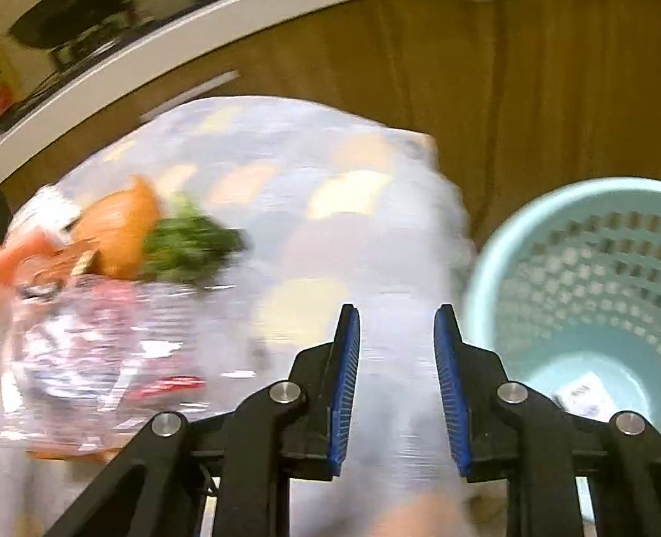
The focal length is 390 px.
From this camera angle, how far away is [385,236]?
0.754ft

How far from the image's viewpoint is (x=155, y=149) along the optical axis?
39.1 centimetres

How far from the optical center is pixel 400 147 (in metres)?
0.293

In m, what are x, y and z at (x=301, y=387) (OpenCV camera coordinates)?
(-0.007, 0.026, 0.083)

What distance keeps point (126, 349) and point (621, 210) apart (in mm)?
373

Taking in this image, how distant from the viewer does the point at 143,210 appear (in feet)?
0.825

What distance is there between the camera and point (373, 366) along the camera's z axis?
0.598ft

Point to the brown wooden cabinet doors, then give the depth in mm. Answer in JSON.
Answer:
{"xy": [559, 66], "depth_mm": 569}

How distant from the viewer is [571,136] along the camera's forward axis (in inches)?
27.51

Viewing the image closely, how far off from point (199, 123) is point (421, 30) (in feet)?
1.121

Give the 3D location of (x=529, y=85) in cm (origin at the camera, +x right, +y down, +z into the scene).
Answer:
(35.4, -33.2, 58.9)

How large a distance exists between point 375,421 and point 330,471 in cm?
10.3

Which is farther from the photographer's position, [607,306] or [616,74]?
[616,74]

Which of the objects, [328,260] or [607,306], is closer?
[328,260]

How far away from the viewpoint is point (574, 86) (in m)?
0.608

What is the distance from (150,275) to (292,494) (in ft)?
0.503

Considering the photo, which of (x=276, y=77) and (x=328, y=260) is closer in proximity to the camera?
(x=328, y=260)

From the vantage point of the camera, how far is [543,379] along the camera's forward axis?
16.12 inches
